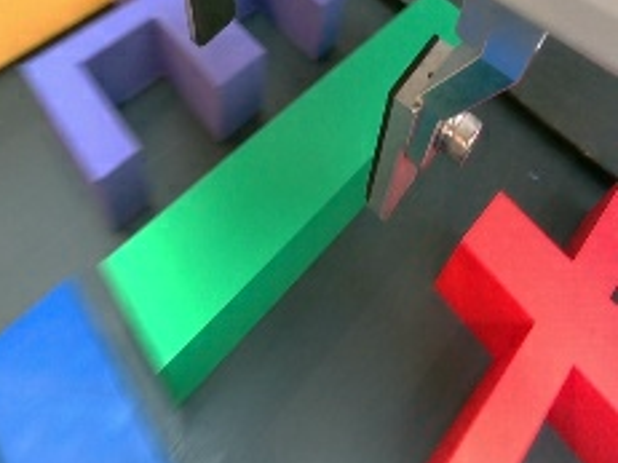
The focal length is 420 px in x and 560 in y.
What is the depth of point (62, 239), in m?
0.188
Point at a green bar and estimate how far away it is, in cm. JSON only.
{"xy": [201, 274], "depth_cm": 14.5}
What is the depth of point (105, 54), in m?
0.205
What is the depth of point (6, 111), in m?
0.220
